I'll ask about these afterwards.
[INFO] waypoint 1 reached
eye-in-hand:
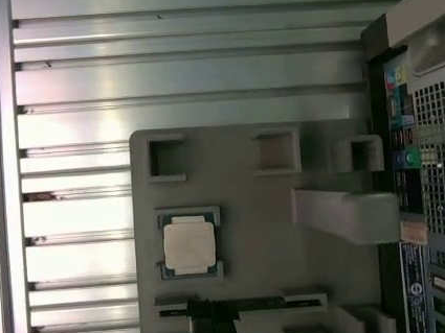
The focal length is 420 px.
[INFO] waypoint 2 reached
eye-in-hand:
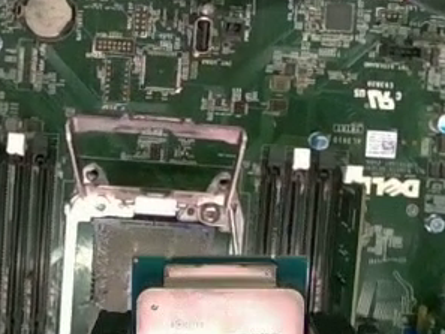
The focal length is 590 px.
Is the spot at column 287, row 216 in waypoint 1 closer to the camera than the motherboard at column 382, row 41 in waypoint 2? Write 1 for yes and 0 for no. 0
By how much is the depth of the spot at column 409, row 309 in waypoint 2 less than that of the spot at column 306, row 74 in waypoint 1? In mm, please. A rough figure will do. 116 mm
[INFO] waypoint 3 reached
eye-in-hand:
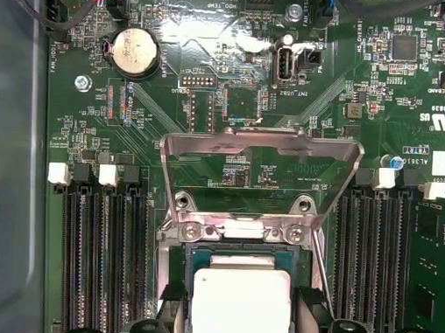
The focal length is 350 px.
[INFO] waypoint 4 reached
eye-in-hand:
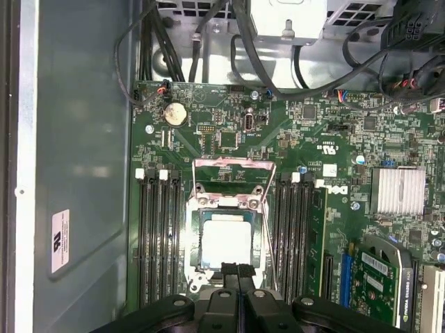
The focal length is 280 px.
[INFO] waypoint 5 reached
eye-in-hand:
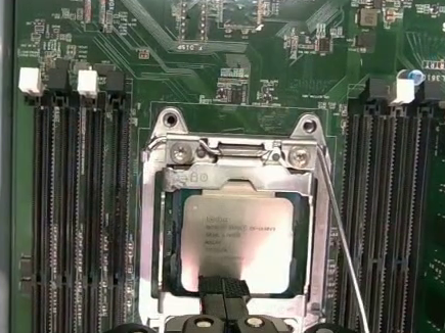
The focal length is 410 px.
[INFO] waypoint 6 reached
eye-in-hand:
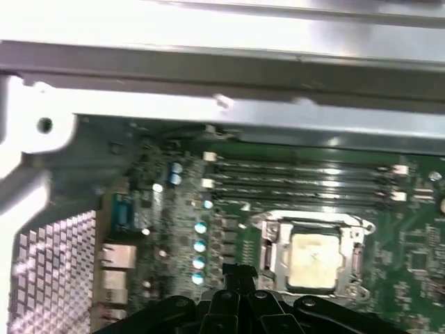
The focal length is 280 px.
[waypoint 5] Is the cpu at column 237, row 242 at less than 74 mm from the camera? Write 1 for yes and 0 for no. 0
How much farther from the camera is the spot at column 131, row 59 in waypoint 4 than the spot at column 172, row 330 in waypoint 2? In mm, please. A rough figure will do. 102 mm
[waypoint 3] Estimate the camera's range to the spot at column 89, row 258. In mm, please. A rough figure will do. around 157 mm
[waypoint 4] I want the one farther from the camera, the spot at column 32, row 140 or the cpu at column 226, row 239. the cpu at column 226, row 239
